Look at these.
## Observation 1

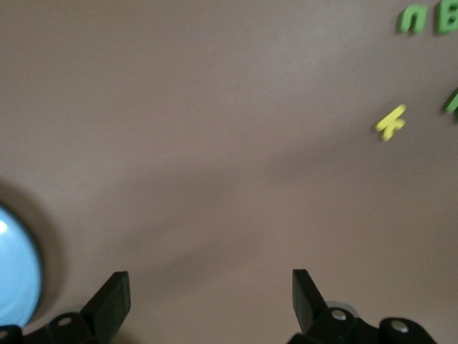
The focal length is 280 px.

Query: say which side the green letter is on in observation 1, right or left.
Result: right
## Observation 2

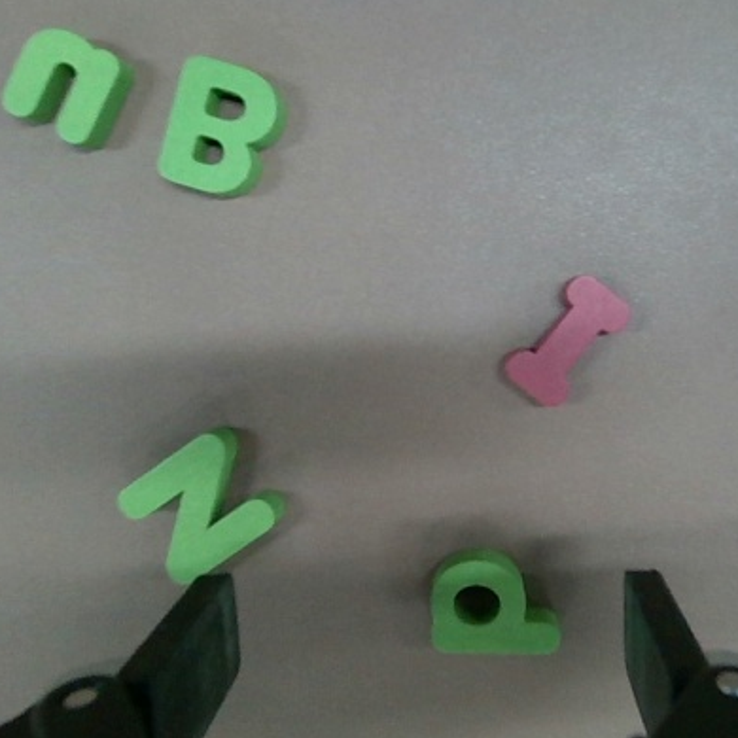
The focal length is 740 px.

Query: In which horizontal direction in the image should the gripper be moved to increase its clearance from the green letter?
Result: right
